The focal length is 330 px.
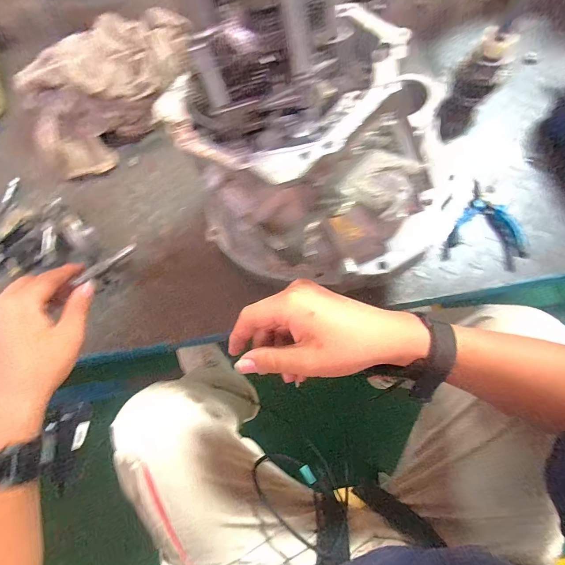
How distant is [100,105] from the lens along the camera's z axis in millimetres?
524

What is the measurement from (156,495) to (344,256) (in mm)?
338

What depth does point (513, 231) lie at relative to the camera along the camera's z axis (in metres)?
0.48

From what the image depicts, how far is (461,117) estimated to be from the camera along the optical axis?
0.57 meters

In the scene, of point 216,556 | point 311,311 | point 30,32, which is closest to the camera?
point 311,311

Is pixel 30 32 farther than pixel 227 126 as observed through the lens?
Yes

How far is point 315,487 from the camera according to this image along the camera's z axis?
19.04 inches

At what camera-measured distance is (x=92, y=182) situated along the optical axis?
1.738 feet

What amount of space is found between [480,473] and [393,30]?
47.8cm

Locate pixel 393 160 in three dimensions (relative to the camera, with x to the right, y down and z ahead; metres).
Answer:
(0.085, -0.093, 0.264)

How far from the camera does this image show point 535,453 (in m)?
0.34

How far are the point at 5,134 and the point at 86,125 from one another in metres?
0.16

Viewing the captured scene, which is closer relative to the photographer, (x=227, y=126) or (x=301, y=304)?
(x=301, y=304)

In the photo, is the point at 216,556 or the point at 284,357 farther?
the point at 216,556

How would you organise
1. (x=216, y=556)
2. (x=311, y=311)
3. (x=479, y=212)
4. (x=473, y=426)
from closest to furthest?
(x=311, y=311)
(x=216, y=556)
(x=473, y=426)
(x=479, y=212)

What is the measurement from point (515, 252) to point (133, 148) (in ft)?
2.00

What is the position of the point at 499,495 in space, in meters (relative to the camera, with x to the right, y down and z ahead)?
(0.245, 0.243, 0.367)

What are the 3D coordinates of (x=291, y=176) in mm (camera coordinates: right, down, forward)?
(7, -86, 277)

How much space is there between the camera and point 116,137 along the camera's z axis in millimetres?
550

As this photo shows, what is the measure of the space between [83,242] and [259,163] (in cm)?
28.8

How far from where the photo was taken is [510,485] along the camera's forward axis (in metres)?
0.36

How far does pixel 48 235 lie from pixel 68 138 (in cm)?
17.6

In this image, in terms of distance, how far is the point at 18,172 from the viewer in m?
0.55
